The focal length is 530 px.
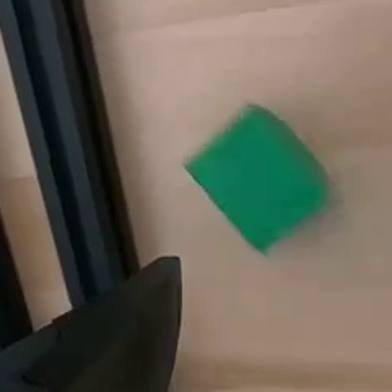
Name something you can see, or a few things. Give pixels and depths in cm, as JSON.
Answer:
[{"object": "green block", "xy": [259, 176], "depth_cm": 16.4}]

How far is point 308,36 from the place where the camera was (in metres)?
0.165

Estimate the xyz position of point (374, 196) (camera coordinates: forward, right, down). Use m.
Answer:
(0.171, 0.060, 0.000)

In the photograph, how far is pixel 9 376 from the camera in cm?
6.4

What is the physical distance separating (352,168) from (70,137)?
9.5cm

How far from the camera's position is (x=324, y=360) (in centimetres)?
19.4

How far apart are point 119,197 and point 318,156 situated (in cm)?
7.5

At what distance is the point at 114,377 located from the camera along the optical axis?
0.077 m

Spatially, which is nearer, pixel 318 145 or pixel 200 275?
pixel 318 145

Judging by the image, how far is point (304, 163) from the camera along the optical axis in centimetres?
16.3

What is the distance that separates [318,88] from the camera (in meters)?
0.168

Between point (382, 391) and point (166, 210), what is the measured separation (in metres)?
0.106

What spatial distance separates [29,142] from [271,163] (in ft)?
0.278

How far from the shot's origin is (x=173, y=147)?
7.48 inches

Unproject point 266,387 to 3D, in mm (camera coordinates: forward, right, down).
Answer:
(206, 28, 76)

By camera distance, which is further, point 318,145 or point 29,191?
point 29,191

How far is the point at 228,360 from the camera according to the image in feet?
0.681

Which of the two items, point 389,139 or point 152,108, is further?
point 152,108
